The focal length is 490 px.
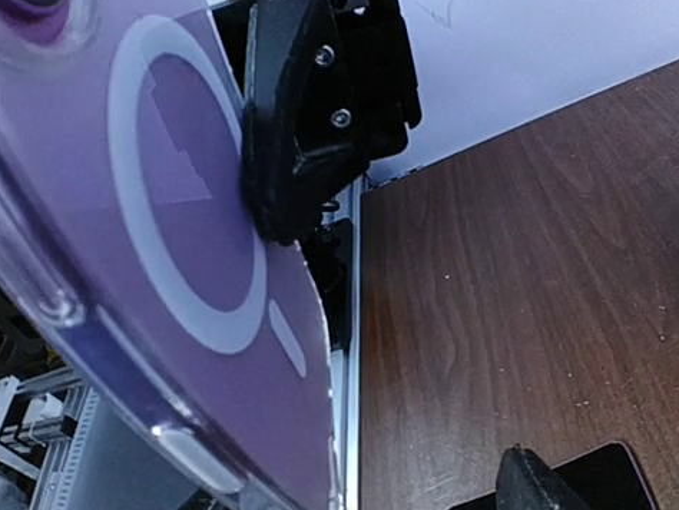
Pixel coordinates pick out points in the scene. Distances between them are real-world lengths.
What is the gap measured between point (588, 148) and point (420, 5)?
265 millimetres

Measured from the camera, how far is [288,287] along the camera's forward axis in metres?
0.11

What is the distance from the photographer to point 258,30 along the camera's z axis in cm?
12.0

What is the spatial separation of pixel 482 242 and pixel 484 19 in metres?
0.28

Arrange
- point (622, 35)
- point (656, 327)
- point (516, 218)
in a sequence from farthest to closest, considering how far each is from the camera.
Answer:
point (622, 35)
point (516, 218)
point (656, 327)

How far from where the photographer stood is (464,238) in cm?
51.1

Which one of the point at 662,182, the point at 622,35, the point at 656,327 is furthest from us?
the point at 622,35

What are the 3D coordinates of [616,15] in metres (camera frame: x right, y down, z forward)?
(0.363, -0.312, 0.510)

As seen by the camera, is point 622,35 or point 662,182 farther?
point 622,35

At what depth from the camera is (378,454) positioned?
1.295 ft

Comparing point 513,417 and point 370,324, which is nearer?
point 513,417

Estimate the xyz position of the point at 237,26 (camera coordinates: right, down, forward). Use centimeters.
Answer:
(-3.1, -6.8, 13.2)

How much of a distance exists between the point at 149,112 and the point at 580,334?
384 mm

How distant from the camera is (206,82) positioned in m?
0.09

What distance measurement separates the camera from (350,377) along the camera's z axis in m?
0.47

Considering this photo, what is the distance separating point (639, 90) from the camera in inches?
19.70

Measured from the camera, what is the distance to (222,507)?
74 millimetres

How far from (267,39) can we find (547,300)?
36.5cm

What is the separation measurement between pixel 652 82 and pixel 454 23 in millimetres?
267

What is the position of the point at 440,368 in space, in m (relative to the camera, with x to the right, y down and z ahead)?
(0.089, 0.102, 0.420)

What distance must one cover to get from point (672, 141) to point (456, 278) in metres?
0.28

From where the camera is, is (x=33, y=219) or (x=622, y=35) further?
(x=622, y=35)

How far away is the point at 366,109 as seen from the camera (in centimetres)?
16.1
